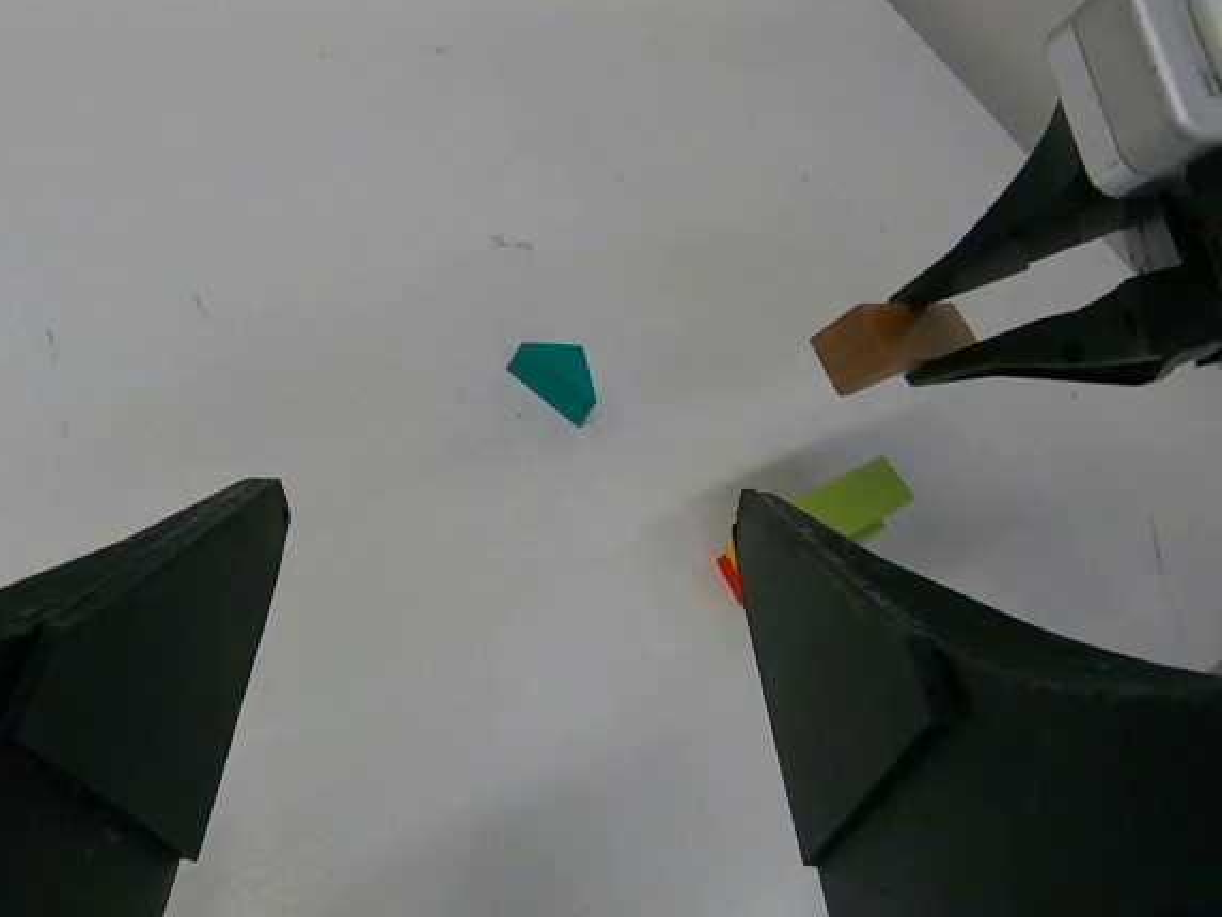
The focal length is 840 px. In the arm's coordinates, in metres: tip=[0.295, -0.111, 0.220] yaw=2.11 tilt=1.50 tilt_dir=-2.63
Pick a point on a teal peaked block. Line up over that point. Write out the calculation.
Teal peaked block: at (554, 370)
Where the gripper would land: (343, 763)
Gap right in the image ≈ 0.075 m
Gap up in the image ≈ 0.182 m
Image right, in the arm's axes = (cos(yaw), sin(yaw)) = (cos(2.11), sin(2.11)) = (-0.513, 0.858)
Image up, in the arm's axes = (-sin(yaw), cos(yaw)) = (-0.858, -0.513)
Move = gap right × image right + gap up × image up = 0.075 × (-0.513, 0.858) + 0.182 × (-0.858, -0.513) = (-0.195, -0.029) m
Goal = tip + move = (0.295, -0.111) + (-0.195, -0.029) = (0.100, -0.140) m
Length of the move = √((-0.195)² + (-0.029)²) = 0.197 m
Already lined up (within 0.02 m)? 0.197 ≥ 0.02, so no
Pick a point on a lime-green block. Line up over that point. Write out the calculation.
Lime-green block: at (853, 505)
Where the gripper would land: (343, 763)
Gap right in the image ≈ 0.204 m
Gap up in the image ≈ 0.111 m
Image right, in the arm's axes = (cos(yaw), sin(yaw)) = (cos(2.11), sin(2.11)) = (-0.513, 0.858)
Image up, in the arm's axes = (-sin(yaw), cos(yaw)) = (-0.858, -0.513)
Move = gap right × image right + gap up × image up = 0.204 × (-0.513, 0.858) + 0.111 × (-0.858, -0.513) = (-0.200, 0.118) m
Goal = tip + move = (0.295, -0.111) + (-0.200, 0.118) = (0.095, 0.007) m
Length of the move = √((-0.200)² + 0.118²) = 0.232 m
Already lined up (within 0.02 m)? 0.232 ≥ 0.02, so no
